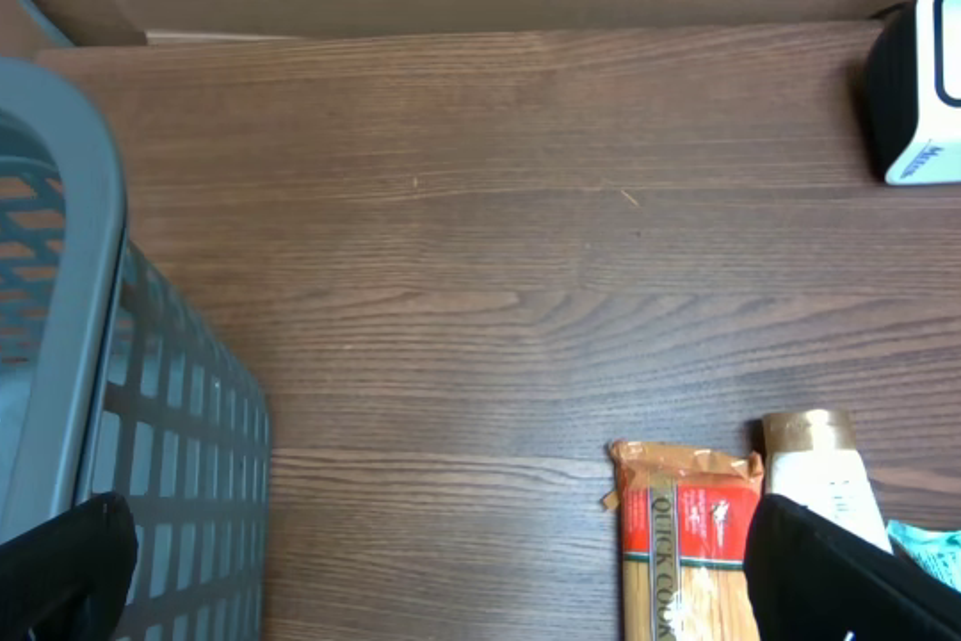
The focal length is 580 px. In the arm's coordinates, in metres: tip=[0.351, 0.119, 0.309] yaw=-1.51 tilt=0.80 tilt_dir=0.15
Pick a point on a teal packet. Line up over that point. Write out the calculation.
Teal packet: pixel (956, 554)
Going straight down, the gripper lands at: (467, 529)
Gap right in the image ~ 0.284 m
Gap up in the image ~ -0.012 m
Image right, in the arm's axes = (cos(yaw), sin(yaw)) = (cos(-1.51), sin(-1.51)) = (0.061, -0.998)
Image up, in the arm's axes = (-sin(yaw), cos(yaw)) = (0.998, 0.061)
Move = gap right * image right + gap up * image up = 0.284 * (0.061, -0.998) + (-0.012) * (0.998, 0.061) = (0.005, -0.284) m
Target = tip + move = (0.351, 0.119) + (0.005, -0.284) = (0.356, -0.165) m
Length of the move = sqrt(0.005**2 + (-0.284)**2) = 0.284 m
Lined up before moving (within 0.02 m)? 0.284 >= 0.02, so no
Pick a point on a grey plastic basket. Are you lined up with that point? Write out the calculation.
Grey plastic basket: pixel (59, 390)
Going straight down, the gripper lands at: (467, 529)
Gap right in the image ~ -0.098 m
Gap up in the image ~ 0.031 m
Image right, in the arm's axes = (cos(yaw), sin(yaw)) = (cos(-1.51), sin(-1.51)) = (0.061, -0.998)
Image up, in the arm's axes = (-sin(yaw), cos(yaw)) = (0.998, 0.061)
Move = gap right * image right + gap up * image up = -0.098 * (0.061, -0.998) + 0.031 * (0.998, 0.061) = (0.025, 0.100) m
Target = tip + move = (0.351, 0.119) + (0.025, 0.100) = (0.376, 0.219) m
Length of the move = sqrt(0.025**2 + 0.100**2) = 0.103 m
Lined up (within 0.02 m)? 0.103 >= 0.02, so no
